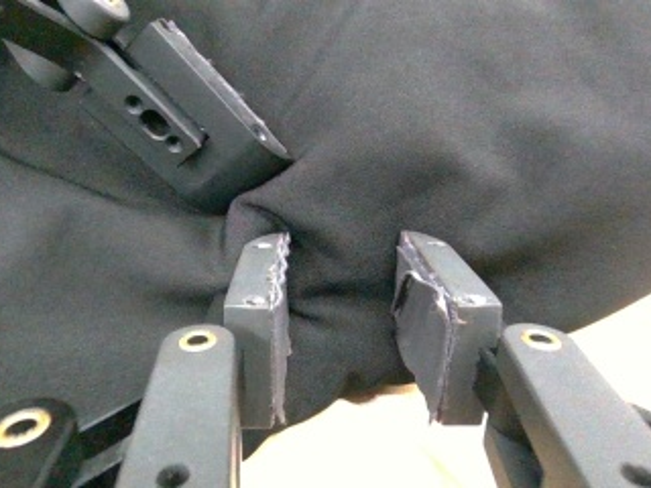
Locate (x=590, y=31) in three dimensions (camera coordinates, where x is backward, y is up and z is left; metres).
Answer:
(-0.151, 0.071, -0.089)

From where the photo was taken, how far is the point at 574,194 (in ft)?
0.417

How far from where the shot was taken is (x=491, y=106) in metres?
0.134

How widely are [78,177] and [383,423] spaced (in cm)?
12.5

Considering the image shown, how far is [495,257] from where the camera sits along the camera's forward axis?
0.108 m

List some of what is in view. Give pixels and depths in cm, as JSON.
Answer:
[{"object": "cloth", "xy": [485, 133], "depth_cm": 13.0}]

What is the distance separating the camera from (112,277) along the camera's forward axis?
12.2 cm

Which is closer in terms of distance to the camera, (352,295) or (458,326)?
(458,326)

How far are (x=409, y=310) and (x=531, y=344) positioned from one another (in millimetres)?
30

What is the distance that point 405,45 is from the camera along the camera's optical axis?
0.139 m

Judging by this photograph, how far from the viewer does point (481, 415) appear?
0.079m

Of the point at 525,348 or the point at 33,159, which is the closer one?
the point at 525,348

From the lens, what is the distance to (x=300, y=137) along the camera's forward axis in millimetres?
136

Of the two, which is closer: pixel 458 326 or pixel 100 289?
pixel 458 326

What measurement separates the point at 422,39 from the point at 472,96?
0.081 ft

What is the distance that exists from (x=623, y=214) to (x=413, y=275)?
0.211ft

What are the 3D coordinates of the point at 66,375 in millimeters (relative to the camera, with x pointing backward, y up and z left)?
(-99, -30, 60)

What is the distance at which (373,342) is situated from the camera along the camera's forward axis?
0.378 ft
